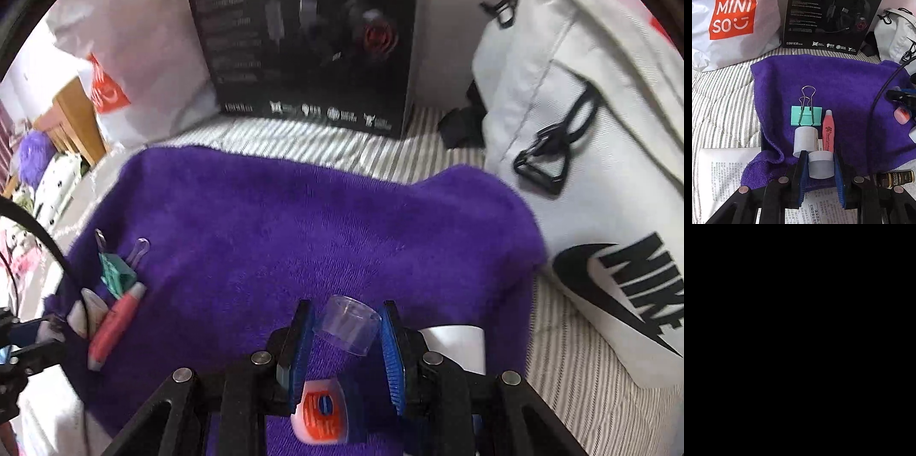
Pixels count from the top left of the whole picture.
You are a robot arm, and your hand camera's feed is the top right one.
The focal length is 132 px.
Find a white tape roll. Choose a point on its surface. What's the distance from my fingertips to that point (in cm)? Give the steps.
Where the fingertips would meet: at (820, 155), depth ≈ 13.1 cm
White tape roll: at (805, 141), depth ≈ 14.3 cm
Forward = object depth − fingertip depth = 14.3 − 13.1 = 1.2 cm
Right of the fingertips ≈ -1.6 cm
Down from the fingertips ≈ -1.3 cm
Distance = √(forward² + right² + down²) = √(1.2² + (-1.6)² + (-1.3)²) = 2.4 cm
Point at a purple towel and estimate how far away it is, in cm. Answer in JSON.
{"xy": [843, 79], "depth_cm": 25.3}
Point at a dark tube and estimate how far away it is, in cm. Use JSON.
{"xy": [896, 179], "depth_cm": 15.8}
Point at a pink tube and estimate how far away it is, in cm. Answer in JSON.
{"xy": [828, 130], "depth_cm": 17.3}
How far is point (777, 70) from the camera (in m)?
0.203
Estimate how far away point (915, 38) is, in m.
0.225
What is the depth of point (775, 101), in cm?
17.8
